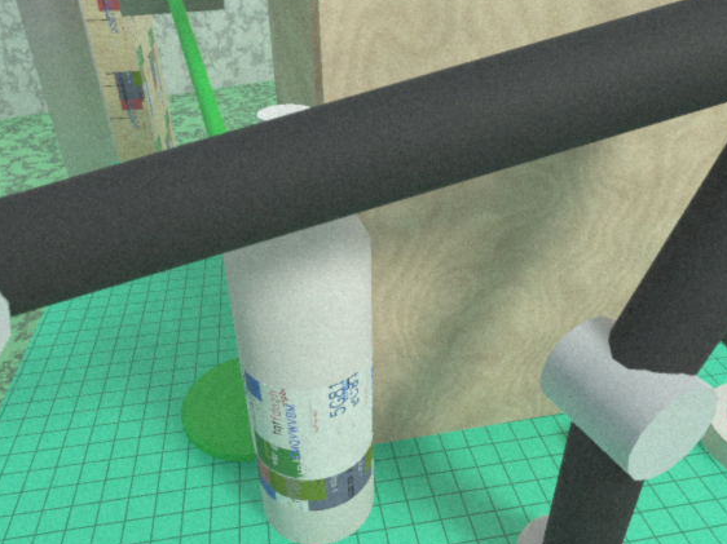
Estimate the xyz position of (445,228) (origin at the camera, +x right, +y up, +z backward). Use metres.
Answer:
(0.058, 0.031, -0.431)

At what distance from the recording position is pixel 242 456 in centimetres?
50.9

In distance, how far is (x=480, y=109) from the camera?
0.227m

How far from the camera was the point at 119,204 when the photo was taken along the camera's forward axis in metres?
0.221

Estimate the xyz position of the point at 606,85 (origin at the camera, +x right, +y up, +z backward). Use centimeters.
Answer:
(9.1, 7.0, -23.0)

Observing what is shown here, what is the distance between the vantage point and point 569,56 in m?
0.231

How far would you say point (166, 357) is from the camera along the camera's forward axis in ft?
2.093

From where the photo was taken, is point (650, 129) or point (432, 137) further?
point (650, 129)

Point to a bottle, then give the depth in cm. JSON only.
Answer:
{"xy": [308, 372], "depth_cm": 36.2}

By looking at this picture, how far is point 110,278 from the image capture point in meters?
0.233

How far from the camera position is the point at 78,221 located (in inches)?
8.69

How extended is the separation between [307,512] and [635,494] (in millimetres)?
218

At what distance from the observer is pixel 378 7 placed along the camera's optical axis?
1.134ft

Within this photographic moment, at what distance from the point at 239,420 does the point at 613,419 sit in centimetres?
33.8

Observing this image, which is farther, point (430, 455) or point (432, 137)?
point (430, 455)

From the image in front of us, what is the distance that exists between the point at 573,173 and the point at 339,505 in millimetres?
288

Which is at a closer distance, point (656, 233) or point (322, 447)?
point (322, 447)

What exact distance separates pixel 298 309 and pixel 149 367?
34.9cm
